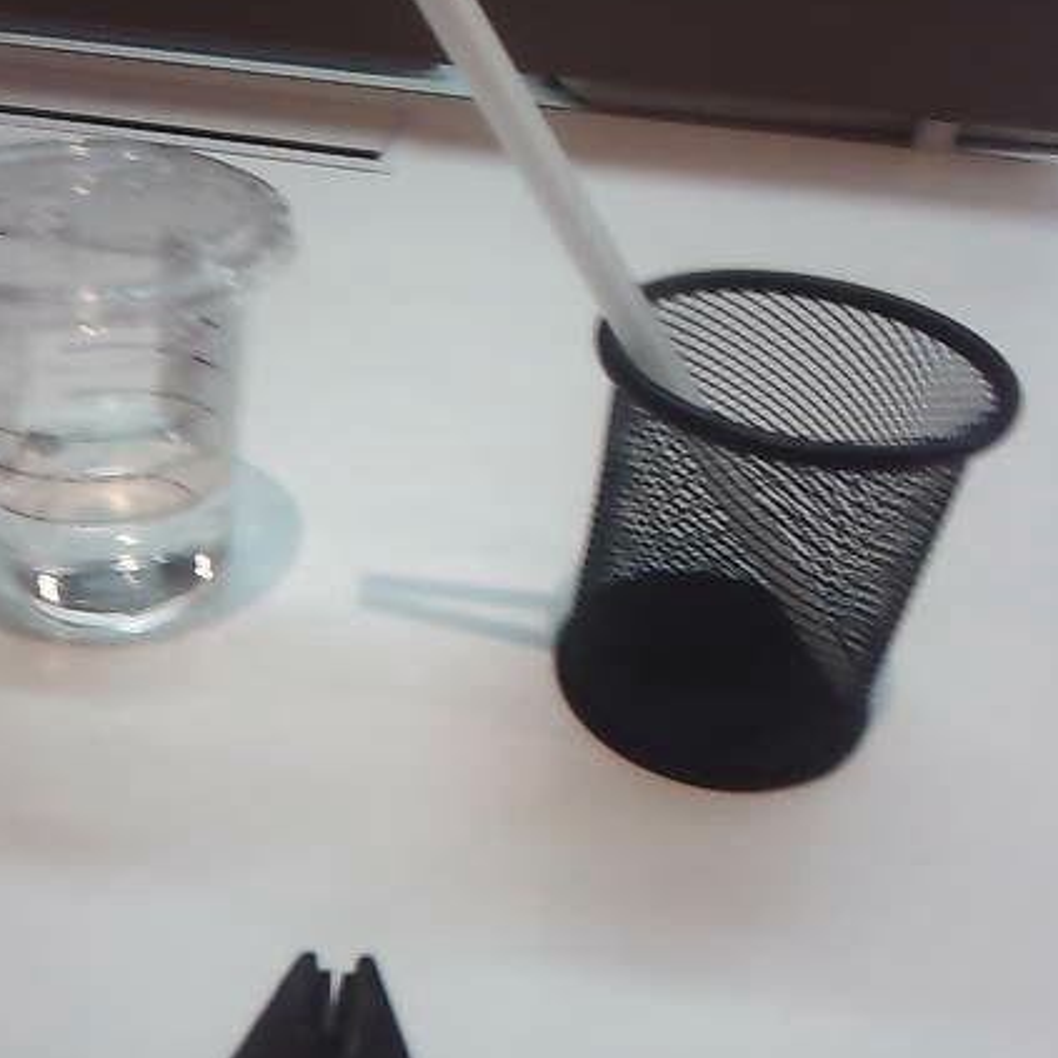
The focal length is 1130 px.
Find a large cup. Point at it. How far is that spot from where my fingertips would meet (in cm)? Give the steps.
Where the fingertips would meet: pixel (338, 1004), depth ≈ 9.6 cm
Large cup: pixel (76, 271), depth ≈ 24.3 cm
Forward = object depth − fingertip depth = 24.3 − 9.6 = 14.7 cm
Right of the fingertips ≈ -7.0 cm
Down from the fingertips ≈ -9.9 cm
Total distance = √(forward² + right² + down²) = √(14.7² + (-7.0)² + (-9.9)²) = 19.1 cm
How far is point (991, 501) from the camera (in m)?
0.393
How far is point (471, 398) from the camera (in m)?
0.425
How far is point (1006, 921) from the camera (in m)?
0.256
